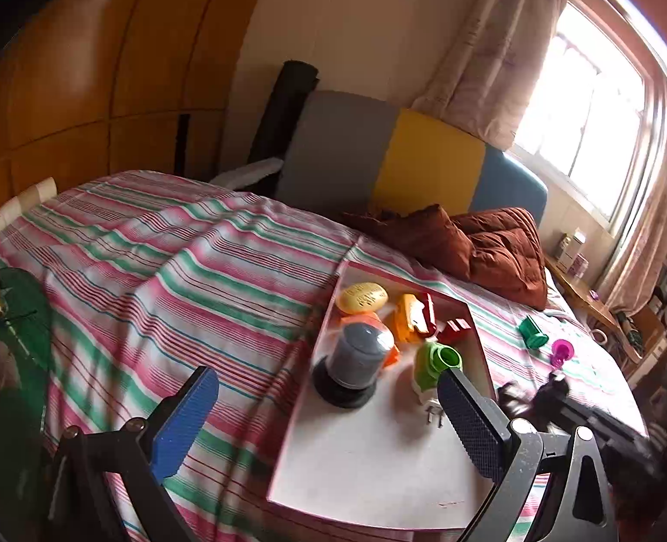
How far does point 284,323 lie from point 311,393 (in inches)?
3.47

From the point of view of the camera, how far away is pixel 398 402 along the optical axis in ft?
0.715

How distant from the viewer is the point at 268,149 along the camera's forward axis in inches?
41.33

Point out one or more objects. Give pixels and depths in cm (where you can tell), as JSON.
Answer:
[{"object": "bedside shelf", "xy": [584, 290]}, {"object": "pink-rimmed white tray", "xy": [364, 473], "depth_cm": 15.5}, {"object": "grey jar", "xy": [359, 356], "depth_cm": 18.3}]

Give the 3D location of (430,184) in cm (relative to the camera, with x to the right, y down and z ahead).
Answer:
(37.0, -33.4, 93.1)

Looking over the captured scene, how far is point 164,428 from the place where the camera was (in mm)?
59

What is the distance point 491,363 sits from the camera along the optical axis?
303mm

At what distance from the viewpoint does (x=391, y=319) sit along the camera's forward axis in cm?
31.8

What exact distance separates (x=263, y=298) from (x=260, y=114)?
49.97 inches

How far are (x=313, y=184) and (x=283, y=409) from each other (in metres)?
0.945

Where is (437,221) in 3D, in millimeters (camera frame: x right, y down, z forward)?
(189, -92, 452)

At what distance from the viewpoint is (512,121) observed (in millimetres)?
780

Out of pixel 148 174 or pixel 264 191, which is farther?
pixel 264 191

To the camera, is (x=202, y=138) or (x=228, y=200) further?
(x=202, y=138)

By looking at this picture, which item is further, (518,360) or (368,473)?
(518,360)

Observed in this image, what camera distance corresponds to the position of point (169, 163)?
0.930 m

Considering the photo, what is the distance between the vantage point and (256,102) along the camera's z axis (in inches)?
45.34

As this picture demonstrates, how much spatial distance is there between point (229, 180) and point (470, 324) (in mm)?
674
